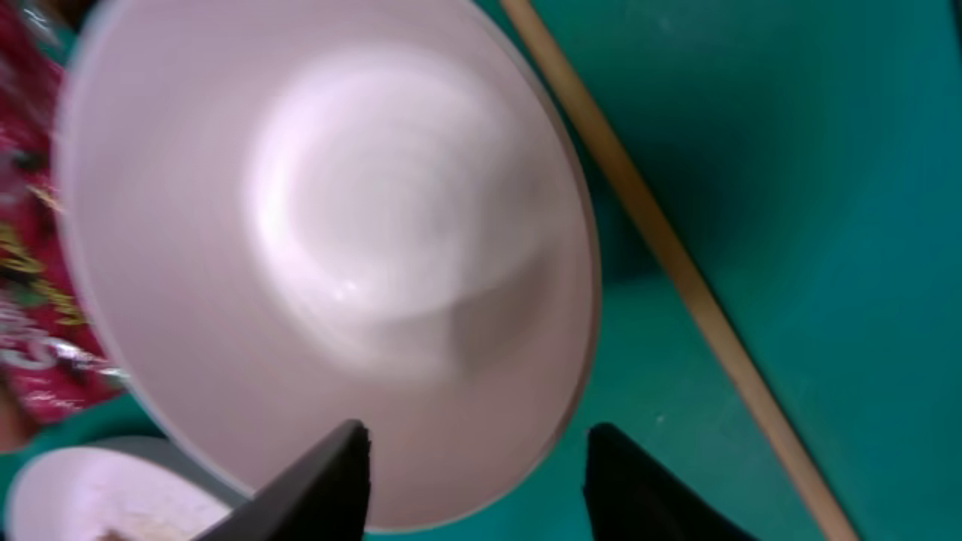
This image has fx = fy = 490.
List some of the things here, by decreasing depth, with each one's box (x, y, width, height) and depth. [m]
red plastic package: [0, 3, 120, 421]; 0.151 m
white bowl: [54, 0, 546, 530]; 0.138 m
wooden stick: [502, 0, 355, 541]; 0.116 m

